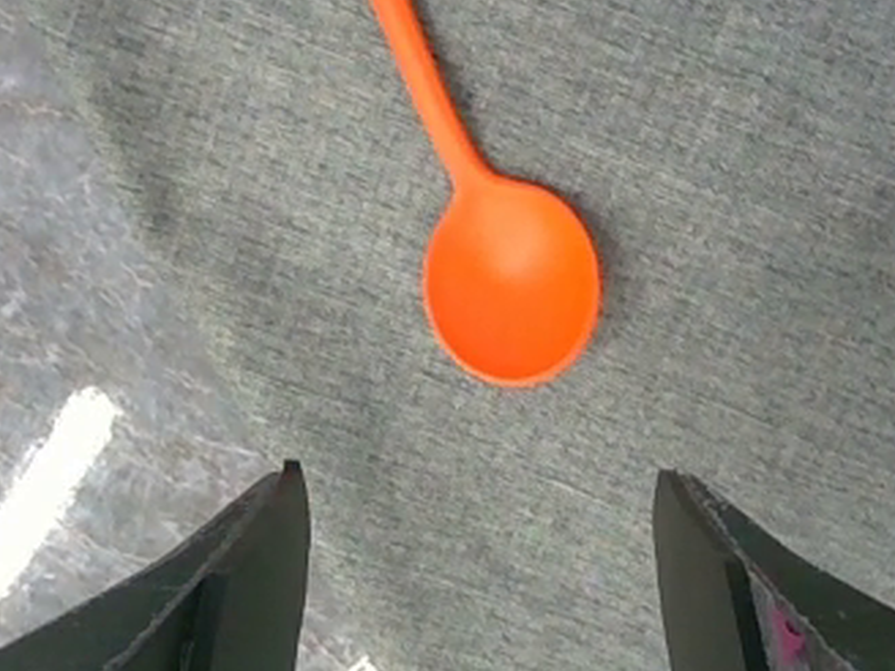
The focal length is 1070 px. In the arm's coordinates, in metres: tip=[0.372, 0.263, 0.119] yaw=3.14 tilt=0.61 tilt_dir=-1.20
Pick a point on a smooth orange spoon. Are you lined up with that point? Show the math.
Smooth orange spoon: pixel (508, 274)
Where the gripper would land, going straight down: (585, 327)
Offset right in the picture ≈ -0.018 m
Offset up in the picture ≈ 0.010 m
Picture right, in the arm's axes = (cos(yaw), sin(yaw)) = (cos(3.14), sin(3.14)) = (-1.000, 0.002)
Picture up, in the arm's axes = (-sin(yaw), cos(yaw)) = (-0.002, -1.000)
Move = offset right × picture right + offset up × picture up = -0.018 × (-1.000, 0.002) + 0.010 × (-0.002, -1.000) = (0.018, -0.010) m
Target = tip + move = (0.372, 0.263) + (0.018, -0.010) = (0.390, 0.253) m
Length of the move = √(0.018² + (-0.010)²) = 0.021 m
Lined up (within 0.02 m)? 0.021 ≥ 0.02, so no
